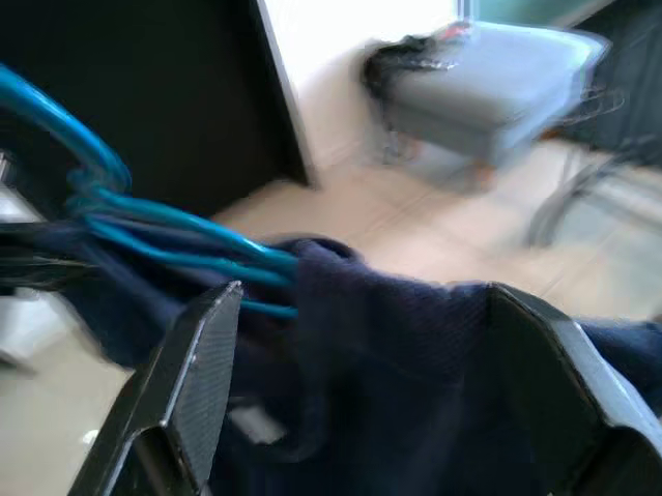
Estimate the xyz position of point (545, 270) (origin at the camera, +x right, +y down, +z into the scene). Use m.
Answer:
(0.568, 0.060, 1.106)

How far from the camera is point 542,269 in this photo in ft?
3.64

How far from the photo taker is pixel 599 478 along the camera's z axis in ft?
0.23

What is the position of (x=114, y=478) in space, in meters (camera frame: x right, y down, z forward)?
(-0.032, 0.034, 0.062)

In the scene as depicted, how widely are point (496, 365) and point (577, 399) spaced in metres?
0.03

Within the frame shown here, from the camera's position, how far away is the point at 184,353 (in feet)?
0.25

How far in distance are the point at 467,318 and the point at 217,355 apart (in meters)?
0.07

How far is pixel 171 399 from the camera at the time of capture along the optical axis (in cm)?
6.9

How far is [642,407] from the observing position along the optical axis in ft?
0.22

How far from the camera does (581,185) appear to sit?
1111 millimetres

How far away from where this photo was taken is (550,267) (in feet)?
3.63

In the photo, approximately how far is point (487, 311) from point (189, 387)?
0.236 feet

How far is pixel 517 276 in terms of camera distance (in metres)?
1.11

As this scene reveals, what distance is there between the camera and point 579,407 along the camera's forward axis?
0.07 m

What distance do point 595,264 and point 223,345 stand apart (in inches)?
48.45

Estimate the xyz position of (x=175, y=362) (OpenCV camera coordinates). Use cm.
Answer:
(-2.8, 2.1, 7.6)
